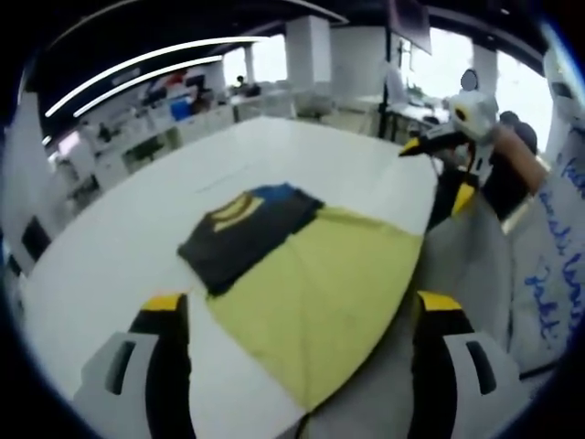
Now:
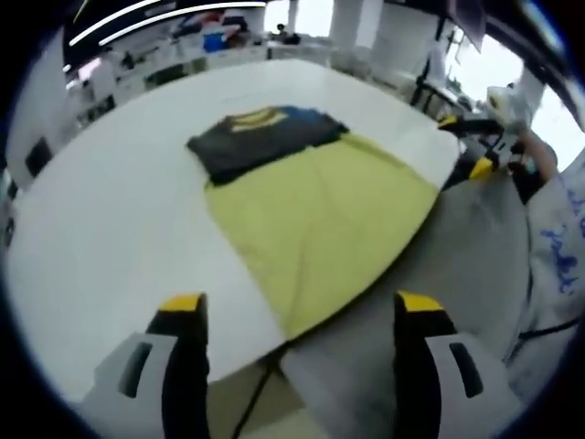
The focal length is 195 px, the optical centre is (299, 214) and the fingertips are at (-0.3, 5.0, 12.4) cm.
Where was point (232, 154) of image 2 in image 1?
[221, 260]
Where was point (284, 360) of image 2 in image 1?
[307, 430]
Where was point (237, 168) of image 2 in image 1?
[229, 278]
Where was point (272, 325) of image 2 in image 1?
[290, 403]
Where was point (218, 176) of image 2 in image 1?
[215, 288]
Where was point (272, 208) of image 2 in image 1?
[269, 311]
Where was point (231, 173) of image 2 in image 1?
[225, 283]
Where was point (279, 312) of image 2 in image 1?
[293, 390]
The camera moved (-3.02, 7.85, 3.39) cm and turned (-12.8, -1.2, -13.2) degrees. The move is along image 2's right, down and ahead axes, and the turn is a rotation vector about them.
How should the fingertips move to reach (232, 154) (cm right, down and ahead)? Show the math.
Match in image 1: (221, 260)
Lens distortion: too large to triangulate
Depth by eye: about 31.3 cm
Right of the camera: about -11.6 cm
Down from the camera: about -10.5 cm
From the fingertips = (right, down, depth) - fingertips = (-11.6, -10.5, 31.3) - (-0.3, 5.0, 12.4) = (-11.3, -15.5, 18.9) cm
Would the fingertips close on that exact spot? no
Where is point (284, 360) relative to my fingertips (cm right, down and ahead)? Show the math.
Match in image 1: (307, 430)
Lens distortion: too large to triangulate
Depth by eye: about 15.4 cm
Right of the camera: about -1.5 cm
Down from the camera: about 14.7 cm
From the fingertips = (right, down, depth) - fingertips = (-1.5, 14.7, 15.4) - (-0.3, 5.0, 12.4) = (-1.2, 9.7, 3.0) cm
Would the fingertips close on that exact spot? no
